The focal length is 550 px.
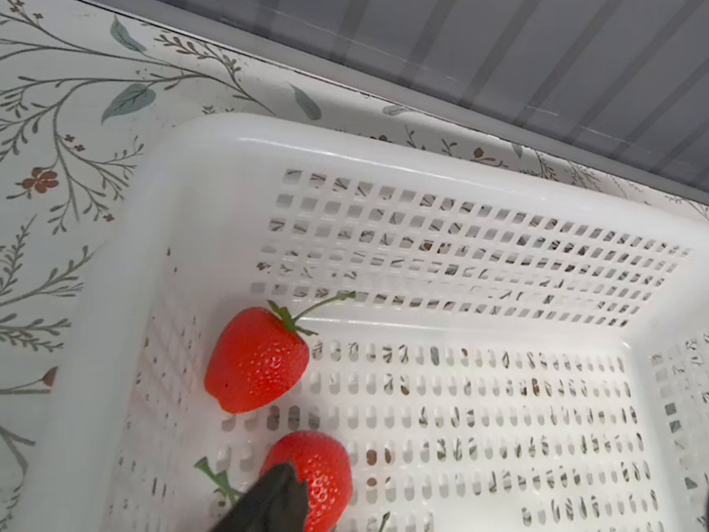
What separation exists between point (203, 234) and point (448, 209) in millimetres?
106

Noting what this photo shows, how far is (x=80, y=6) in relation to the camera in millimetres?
361

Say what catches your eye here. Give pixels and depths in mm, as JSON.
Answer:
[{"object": "white basket", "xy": [226, 146], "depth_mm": 228}]

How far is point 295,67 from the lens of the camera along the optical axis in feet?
1.307

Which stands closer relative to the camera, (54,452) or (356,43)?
(54,452)

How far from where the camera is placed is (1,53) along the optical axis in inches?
13.10

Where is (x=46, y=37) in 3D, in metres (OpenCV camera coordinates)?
(-0.164, -0.121, 0.344)

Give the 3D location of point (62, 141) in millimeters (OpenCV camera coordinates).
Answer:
(-143, -63, 322)

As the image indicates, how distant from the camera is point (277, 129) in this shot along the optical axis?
0.232 meters

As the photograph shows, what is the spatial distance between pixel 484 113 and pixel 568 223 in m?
0.218

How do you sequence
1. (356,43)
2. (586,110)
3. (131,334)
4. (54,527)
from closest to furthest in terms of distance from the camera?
(54,527) < (131,334) < (356,43) < (586,110)

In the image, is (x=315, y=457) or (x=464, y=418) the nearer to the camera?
(x=315, y=457)

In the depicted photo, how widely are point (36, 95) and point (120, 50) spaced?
51 millimetres

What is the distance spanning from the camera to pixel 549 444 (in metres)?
0.324

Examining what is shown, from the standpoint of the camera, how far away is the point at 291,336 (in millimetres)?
277

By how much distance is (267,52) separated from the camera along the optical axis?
398mm

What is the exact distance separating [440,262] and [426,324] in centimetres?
5.3

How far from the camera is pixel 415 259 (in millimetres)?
290
